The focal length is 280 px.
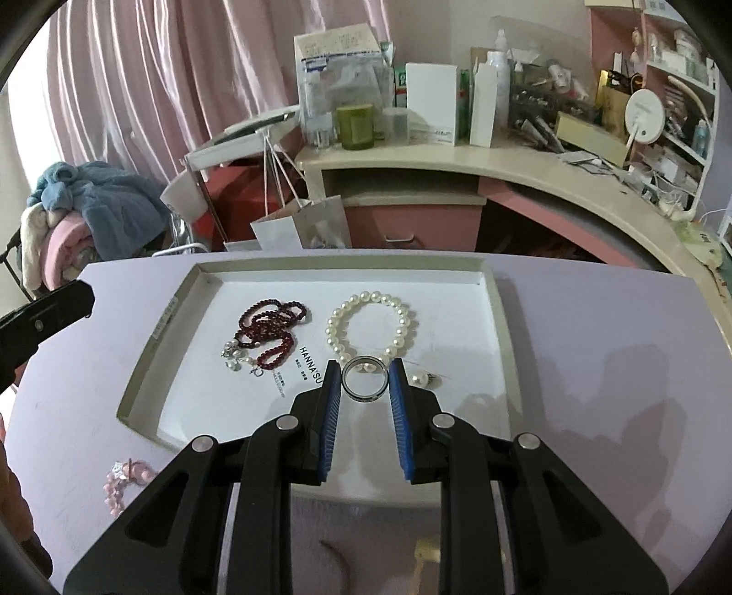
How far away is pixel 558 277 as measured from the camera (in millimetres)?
242

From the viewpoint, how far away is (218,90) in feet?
2.127

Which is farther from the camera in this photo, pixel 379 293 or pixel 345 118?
pixel 345 118

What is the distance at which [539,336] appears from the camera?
0.202 metres

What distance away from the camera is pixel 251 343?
0.731 ft

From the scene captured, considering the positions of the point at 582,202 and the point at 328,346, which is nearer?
the point at 328,346

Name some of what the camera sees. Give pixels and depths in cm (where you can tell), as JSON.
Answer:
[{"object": "pearl earring", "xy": [419, 379], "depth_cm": 18.6}, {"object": "paper bag", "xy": [302, 224], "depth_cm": 53.4}, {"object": "white pearl bracelet", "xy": [371, 321]}, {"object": "cluttered beige desk", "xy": [458, 160], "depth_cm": 48.6}, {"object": "dark red bead necklace", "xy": [270, 330]}, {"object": "pink bead bracelet", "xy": [121, 485]}]

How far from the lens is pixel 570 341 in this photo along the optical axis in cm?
19.4

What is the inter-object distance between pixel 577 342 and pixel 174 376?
360 millimetres

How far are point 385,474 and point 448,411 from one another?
0.194 ft

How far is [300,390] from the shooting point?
195 millimetres

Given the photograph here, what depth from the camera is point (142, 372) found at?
0.619 ft

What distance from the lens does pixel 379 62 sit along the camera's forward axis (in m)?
0.449

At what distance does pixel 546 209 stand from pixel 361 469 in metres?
0.541

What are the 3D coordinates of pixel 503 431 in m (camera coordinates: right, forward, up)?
(0.089, 0.152, -0.086)

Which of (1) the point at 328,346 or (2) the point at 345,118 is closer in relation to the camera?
(1) the point at 328,346

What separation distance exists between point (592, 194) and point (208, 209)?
0.832m

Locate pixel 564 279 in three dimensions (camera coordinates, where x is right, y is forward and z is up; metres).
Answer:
(0.206, 0.240, 0.019)
